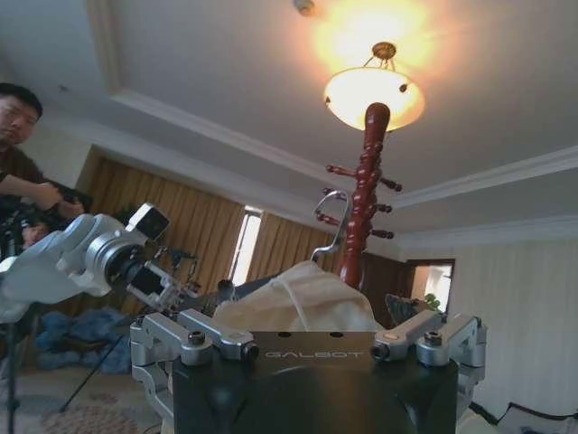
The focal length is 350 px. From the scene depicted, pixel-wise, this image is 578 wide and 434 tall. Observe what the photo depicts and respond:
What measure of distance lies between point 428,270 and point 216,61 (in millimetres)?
4114

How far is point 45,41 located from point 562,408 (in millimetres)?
5367

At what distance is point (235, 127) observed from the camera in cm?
371.3

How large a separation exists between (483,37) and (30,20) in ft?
10.172

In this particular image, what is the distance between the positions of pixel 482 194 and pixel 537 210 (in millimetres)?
592

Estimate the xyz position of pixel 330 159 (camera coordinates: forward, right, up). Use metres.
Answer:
(3.884, 0.499, 0.657)

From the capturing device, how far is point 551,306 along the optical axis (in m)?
3.414

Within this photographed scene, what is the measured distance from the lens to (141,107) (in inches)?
139.81

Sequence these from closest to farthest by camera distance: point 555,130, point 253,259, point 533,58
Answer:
point 533,58 → point 555,130 → point 253,259

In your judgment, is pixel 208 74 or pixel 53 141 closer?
pixel 208 74

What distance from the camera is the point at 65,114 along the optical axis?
4.207 meters

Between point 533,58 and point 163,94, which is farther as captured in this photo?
point 163,94

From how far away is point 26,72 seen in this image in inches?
135.21

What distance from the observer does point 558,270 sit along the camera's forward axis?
3447mm

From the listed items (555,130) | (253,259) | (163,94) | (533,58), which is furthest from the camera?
(253,259)

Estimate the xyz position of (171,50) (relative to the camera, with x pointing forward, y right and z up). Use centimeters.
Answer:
(268.9, -87.7, 129.8)

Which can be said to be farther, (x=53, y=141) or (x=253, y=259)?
(x=253, y=259)

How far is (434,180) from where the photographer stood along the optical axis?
12.327 ft

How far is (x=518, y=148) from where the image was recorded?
2.803 m

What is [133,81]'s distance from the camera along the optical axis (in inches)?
130.59

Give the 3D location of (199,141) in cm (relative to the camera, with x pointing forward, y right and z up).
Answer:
(402.1, -98.4, 88.8)

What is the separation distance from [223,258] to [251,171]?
1.571 meters

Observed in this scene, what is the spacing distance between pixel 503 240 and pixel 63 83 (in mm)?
5044
